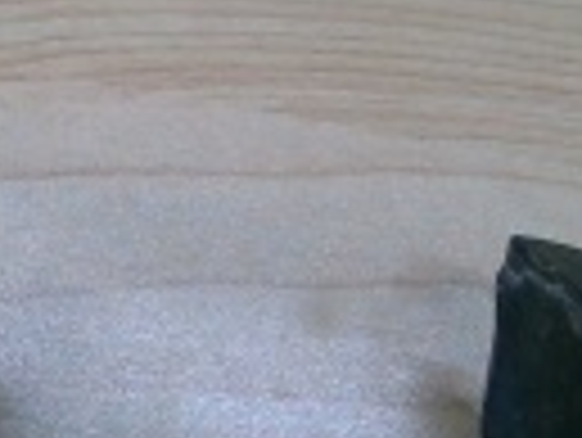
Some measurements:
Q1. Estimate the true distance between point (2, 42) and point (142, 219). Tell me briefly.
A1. Somewhere around 0.034m.

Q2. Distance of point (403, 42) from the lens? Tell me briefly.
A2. Approximately 0.142m.

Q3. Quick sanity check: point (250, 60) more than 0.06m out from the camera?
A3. Yes

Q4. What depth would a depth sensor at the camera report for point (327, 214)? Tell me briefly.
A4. The camera is 0.125m from point (327, 214).

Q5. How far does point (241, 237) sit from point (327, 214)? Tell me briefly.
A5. Just about 0.011m.

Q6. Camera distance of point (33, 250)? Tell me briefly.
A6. Looks like 0.116m.

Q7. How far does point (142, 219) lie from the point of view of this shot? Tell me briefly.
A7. 0.121m or so.

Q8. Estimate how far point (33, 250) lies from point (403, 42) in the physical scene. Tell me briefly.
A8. 0.060m

